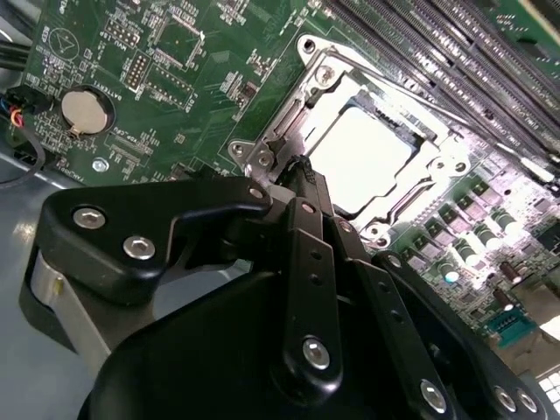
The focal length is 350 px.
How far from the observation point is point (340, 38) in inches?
5.64

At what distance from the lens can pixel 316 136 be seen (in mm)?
158

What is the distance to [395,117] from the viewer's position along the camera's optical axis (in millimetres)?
156

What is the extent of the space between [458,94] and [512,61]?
0.078ft

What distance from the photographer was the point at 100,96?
154 mm

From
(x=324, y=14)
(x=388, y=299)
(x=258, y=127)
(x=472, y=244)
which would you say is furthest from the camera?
(x=472, y=244)

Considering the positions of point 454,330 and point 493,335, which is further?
point 493,335

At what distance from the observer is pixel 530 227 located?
0.626ft

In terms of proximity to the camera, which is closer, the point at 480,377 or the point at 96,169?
the point at 480,377

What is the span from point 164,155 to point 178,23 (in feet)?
0.198

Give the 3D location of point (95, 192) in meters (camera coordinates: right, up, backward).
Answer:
(-0.044, 0.004, -0.083)

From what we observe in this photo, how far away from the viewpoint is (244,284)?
8.4cm

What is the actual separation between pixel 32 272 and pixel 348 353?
0.074 metres

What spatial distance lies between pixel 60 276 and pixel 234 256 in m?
0.051

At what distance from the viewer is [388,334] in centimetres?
7.8

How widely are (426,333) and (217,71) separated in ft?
0.425

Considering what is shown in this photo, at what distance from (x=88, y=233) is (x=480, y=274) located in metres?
0.215

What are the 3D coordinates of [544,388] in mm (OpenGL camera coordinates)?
(152, -103, -196)

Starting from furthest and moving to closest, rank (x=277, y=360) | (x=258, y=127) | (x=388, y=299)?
(x=258, y=127) > (x=388, y=299) > (x=277, y=360)

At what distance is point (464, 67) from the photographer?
0.480ft

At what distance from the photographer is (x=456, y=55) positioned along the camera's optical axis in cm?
14.4

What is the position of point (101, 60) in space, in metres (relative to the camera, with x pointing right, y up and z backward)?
(-0.078, 0.064, -0.150)

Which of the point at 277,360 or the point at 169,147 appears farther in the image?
the point at 169,147
